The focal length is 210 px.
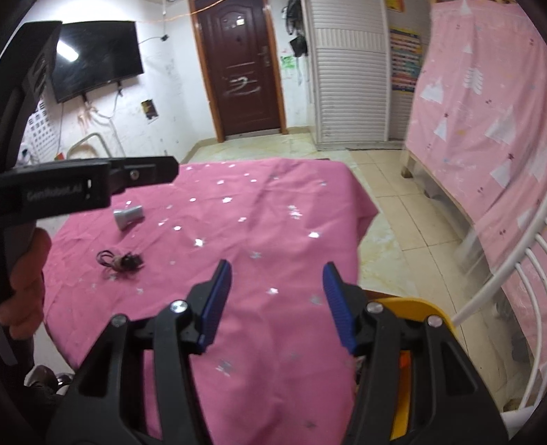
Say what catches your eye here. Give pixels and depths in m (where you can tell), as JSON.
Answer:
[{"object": "black tangled cord", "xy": [119, 261]}, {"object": "yellow plastic bin", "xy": [417, 305], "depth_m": 0.241}]

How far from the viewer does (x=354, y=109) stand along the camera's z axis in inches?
67.13

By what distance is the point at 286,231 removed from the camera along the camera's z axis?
0.227 metres

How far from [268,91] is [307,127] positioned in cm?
65.0

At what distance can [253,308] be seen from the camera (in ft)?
0.543

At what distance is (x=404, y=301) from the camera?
0.246 meters

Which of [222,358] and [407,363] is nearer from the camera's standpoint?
[222,358]

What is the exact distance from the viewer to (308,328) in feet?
0.483

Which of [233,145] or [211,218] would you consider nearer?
[211,218]

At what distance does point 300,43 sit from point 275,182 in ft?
5.861

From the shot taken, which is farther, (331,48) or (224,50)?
(224,50)

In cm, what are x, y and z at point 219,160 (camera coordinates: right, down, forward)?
(-58.2, -66.9, 219.0)

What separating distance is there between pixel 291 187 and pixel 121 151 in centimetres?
155.3

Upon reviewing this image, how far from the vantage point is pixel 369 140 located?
1907 millimetres

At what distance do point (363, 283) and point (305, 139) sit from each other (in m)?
1.835

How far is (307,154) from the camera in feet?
6.605

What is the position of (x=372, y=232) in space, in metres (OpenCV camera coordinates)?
(0.589, 0.062, 1.176)

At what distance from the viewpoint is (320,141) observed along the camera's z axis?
1.972 meters
